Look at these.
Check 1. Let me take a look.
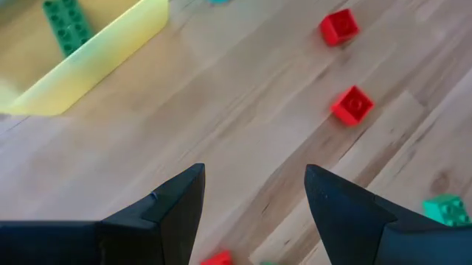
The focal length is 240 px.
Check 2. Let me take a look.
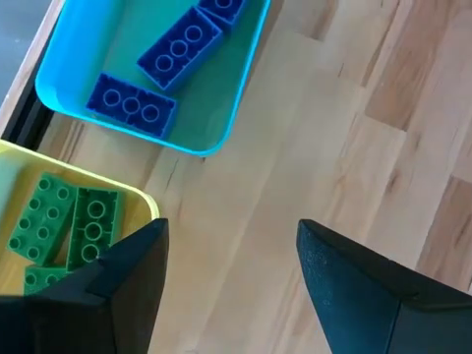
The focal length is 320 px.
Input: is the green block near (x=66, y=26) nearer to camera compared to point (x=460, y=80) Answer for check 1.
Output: yes
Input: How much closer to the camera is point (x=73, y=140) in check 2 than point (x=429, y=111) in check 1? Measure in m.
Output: 0.045 m
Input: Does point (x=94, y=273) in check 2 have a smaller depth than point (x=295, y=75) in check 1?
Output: yes
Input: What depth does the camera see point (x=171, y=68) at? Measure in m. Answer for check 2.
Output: 0.239 m
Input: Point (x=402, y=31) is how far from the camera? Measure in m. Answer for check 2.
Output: 0.277 m
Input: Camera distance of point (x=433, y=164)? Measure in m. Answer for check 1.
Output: 0.287 m
